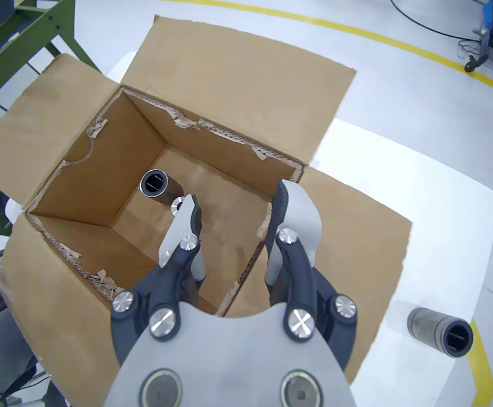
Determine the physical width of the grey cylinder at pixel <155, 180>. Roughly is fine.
5cm
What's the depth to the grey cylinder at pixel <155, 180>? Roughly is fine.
33cm
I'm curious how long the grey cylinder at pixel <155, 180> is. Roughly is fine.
7cm
